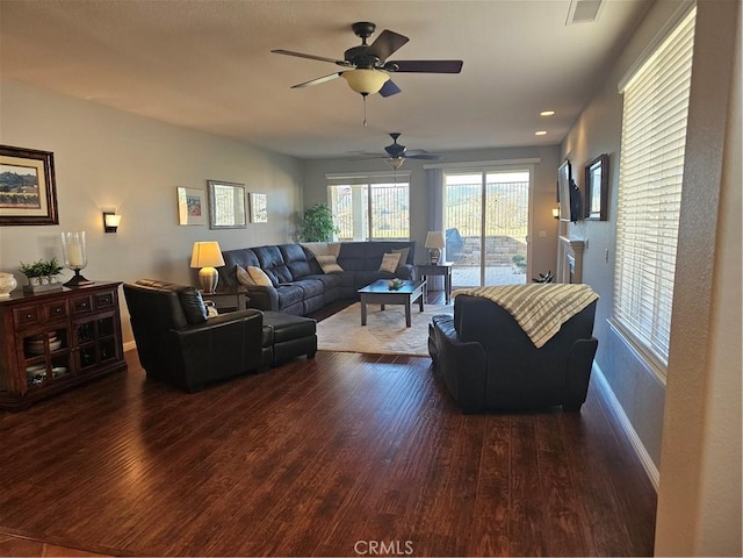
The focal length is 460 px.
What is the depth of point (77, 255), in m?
4.047
